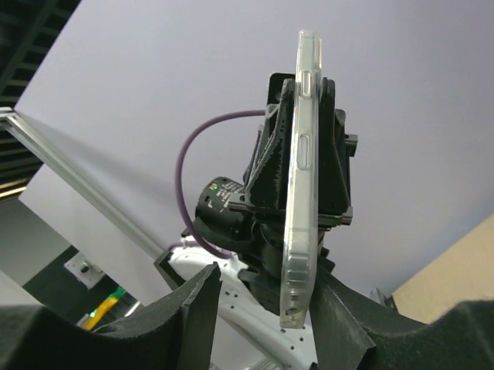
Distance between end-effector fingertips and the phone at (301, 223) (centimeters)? approx 4.2 centimeters
